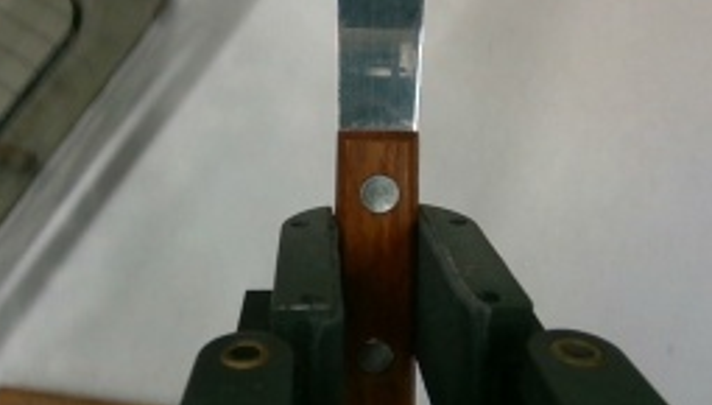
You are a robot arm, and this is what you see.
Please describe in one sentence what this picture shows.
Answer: A dark gripper holds a flat metal utensil by its riveted wooden handle above a pale surface, with part of a metal object visible in the upper left corner.
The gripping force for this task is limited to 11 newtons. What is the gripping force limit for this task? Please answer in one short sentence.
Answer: The gripping force limit is 11 newtons.
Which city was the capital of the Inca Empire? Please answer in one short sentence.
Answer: The capital of the Inca Empire was Cusco.
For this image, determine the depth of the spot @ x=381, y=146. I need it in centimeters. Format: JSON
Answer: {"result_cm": 9.1}
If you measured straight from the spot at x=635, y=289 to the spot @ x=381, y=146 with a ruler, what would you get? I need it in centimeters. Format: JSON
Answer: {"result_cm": 12.6}
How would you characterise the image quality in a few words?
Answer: Soft, slightly blurry and low-resolution.
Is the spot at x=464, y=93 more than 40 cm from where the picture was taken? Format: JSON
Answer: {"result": false}
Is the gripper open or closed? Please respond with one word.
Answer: Closed
